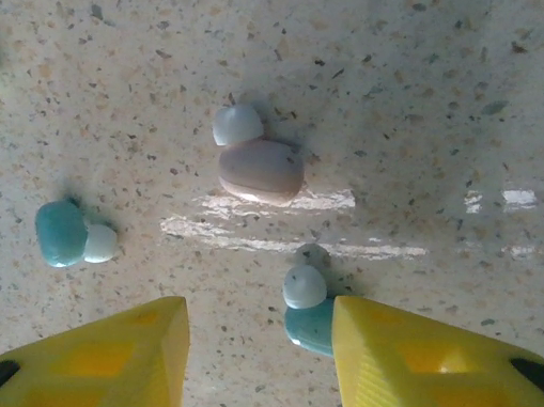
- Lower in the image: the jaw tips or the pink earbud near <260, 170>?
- the jaw tips
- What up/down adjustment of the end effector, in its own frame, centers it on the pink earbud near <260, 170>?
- up 1.1 inches
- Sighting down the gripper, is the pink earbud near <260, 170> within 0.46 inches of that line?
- no
